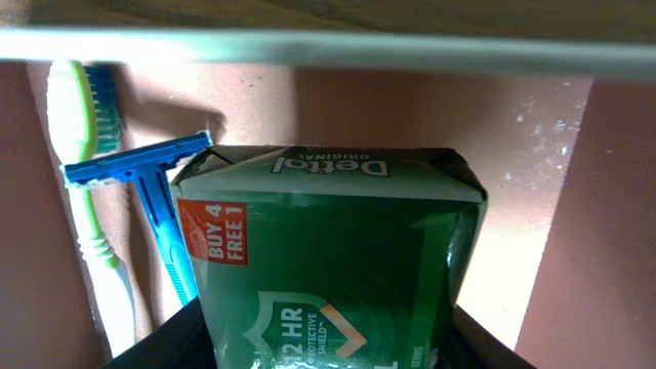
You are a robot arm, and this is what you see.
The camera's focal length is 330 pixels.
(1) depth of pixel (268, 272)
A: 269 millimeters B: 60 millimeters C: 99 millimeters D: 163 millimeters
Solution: B
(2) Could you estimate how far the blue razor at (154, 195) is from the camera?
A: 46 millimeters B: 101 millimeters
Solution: B
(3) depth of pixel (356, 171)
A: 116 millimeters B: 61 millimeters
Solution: B
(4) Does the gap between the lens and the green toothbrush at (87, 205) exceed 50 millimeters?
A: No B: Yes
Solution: B
